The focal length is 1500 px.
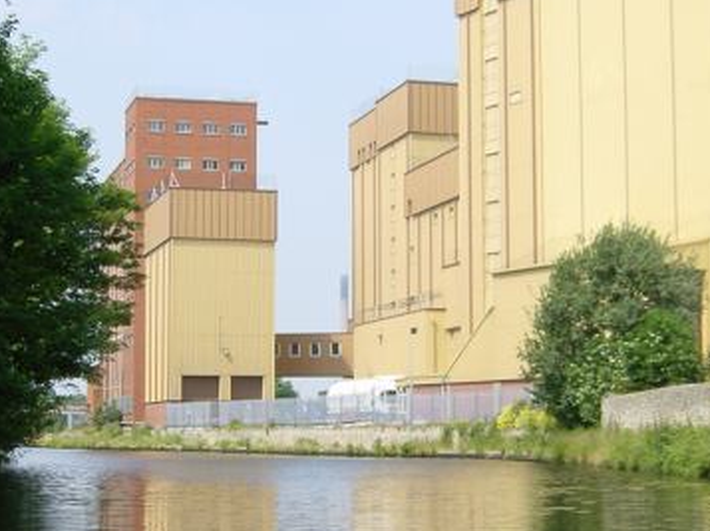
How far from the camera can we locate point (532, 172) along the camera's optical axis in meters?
66.0

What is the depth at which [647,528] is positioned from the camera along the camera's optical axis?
1664 centimetres

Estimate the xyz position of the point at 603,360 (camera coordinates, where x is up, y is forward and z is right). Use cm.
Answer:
(-293, 4609, 764)

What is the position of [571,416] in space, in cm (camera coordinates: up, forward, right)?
(-482, 4784, 692)

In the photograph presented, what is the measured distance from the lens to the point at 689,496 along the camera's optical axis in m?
23.2

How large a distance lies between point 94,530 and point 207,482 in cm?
1499

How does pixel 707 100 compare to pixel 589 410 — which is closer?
pixel 589 410

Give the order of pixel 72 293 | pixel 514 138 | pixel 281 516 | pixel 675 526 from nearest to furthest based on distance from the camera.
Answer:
pixel 675 526, pixel 281 516, pixel 72 293, pixel 514 138

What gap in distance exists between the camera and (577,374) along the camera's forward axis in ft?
153

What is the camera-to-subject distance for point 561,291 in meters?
49.9

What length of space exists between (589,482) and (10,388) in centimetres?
1109

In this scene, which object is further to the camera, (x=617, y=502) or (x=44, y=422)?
(x=44, y=422)

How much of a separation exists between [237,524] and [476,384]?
50.9 m

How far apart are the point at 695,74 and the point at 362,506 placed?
37269 millimetres

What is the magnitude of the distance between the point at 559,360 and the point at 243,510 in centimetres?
2811

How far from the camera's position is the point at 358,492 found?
26.9m

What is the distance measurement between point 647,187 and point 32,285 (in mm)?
33015

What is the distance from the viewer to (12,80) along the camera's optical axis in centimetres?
2574

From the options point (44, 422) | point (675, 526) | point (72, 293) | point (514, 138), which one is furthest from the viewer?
point (514, 138)

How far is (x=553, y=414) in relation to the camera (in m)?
49.1

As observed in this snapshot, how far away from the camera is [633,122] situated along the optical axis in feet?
193

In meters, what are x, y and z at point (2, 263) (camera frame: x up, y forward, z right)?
(0.03, 26.00, -6.08)

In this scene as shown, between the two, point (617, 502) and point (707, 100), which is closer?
point (617, 502)
